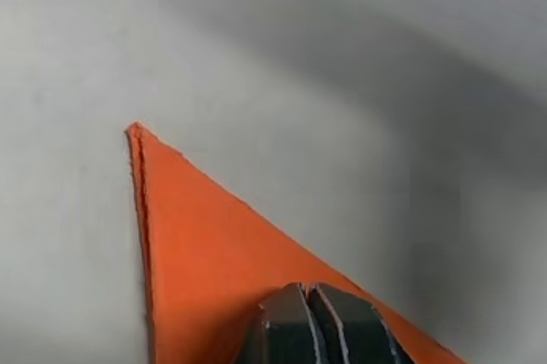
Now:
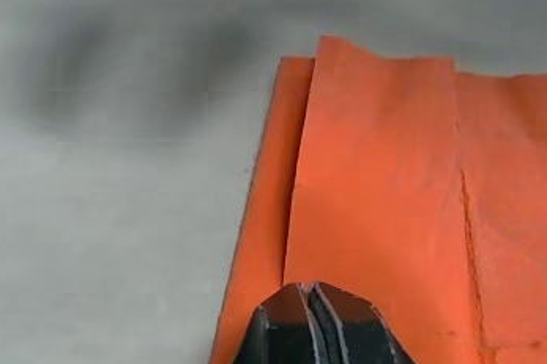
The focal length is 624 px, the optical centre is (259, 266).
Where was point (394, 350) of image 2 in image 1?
on the gripper
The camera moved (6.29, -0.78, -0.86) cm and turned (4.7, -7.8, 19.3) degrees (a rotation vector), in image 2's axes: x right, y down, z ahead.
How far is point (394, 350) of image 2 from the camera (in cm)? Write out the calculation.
Same point in image 1: it moves with the camera, so can't triangulate
Estimated depth ≈ 7.2 cm
